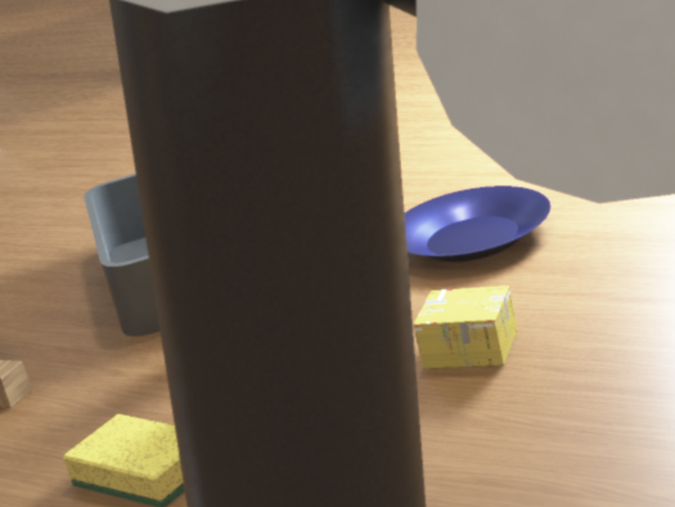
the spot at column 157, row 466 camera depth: 4 ft.
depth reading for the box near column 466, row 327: 4 ft.
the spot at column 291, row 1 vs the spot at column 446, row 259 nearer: The spot at column 291, row 1.
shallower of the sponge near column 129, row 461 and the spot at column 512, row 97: The spot at column 512, row 97.
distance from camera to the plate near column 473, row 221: 5 ft.
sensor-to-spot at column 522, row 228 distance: 5 ft.
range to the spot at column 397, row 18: 7 ft.
